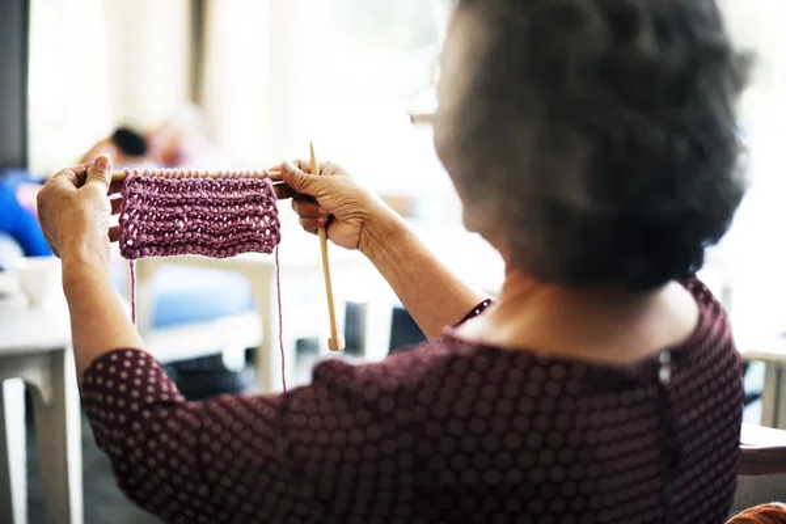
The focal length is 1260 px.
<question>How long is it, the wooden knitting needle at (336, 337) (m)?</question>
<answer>0.23</answer>
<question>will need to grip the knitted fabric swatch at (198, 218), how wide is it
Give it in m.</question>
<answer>0.17</answer>
